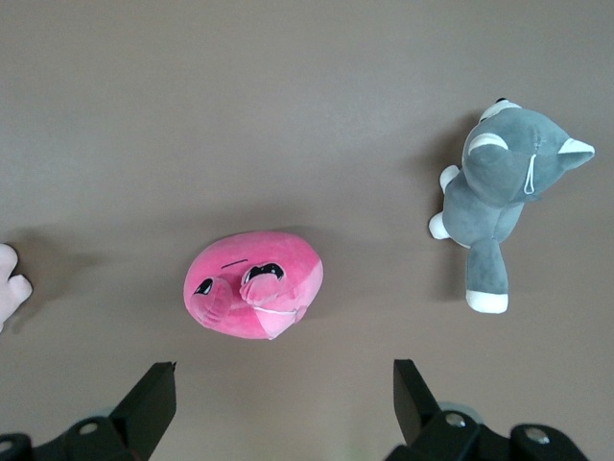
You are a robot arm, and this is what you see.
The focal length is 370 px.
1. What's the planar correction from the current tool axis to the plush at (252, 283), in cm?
left by 4.7 cm, down by 2.1 cm
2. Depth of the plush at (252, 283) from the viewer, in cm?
about 39.3 cm
